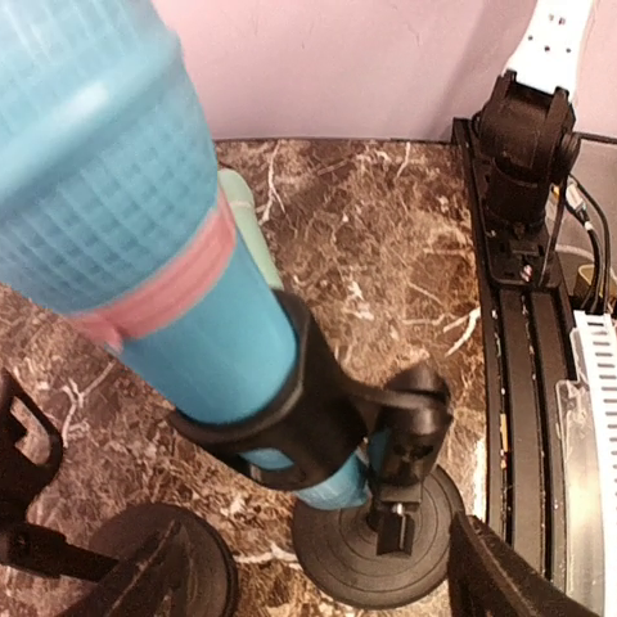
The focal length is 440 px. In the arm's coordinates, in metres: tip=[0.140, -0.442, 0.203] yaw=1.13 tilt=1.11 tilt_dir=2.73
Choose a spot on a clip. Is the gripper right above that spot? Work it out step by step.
Clip: pixel (320, 418)
Spot straight below the gripper: (340, 587)
Offset right in the picture ≈ 0.001 m
Offset up in the picture ≈ 0.029 m
Picture right, in the arm's axes = (cos(yaw), sin(yaw)) = (cos(1.13), sin(1.13)) = (0.427, 0.904)
Picture up, in the arm's axes = (-sin(yaw), cos(yaw)) = (-0.904, 0.427)
Move = offset right × picture right + offset up × picture up = 0.001 × (0.427, 0.904) + 0.029 × (-0.904, 0.427) = (-0.026, 0.013) m
Goal = tip + move = (0.140, -0.442) + (-0.026, 0.013) = (0.114, -0.429) m
Length of the move = √((-0.026)² + 0.013²) = 0.029 m
Lined up (within 0.02 m)? 0.029 ≥ 0.02, so no
